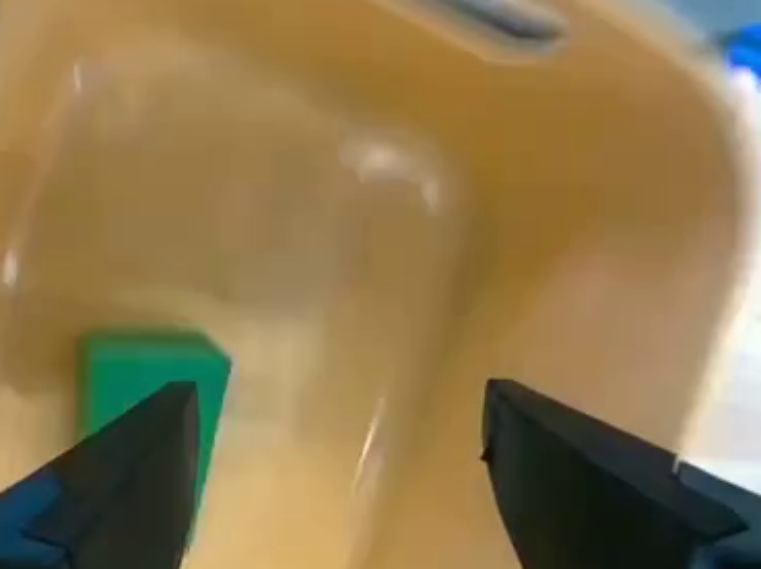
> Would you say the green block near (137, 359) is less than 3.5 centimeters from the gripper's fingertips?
No
